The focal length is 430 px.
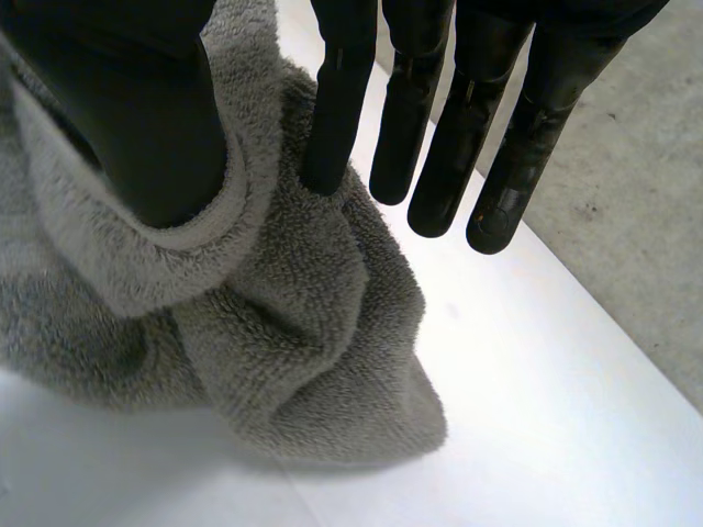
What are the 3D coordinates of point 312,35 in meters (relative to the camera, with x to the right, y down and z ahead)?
(-0.051, -0.325, 0.623)

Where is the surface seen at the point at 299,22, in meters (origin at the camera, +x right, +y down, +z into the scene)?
(-0.071, -0.350, 0.633)

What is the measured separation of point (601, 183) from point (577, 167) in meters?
0.037

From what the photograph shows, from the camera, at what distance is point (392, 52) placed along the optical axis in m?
0.674

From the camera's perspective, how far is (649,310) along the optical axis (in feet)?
1.829

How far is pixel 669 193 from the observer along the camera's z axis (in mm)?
520

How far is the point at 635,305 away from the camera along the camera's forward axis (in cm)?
56.6

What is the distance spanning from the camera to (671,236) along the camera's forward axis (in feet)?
1.732

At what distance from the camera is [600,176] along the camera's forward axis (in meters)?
0.557

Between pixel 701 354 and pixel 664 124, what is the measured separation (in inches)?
11.35

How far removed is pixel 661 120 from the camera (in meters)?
0.509

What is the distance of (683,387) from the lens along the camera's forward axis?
553mm

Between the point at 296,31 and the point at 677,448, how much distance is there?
2.267ft

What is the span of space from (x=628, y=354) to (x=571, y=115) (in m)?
0.313
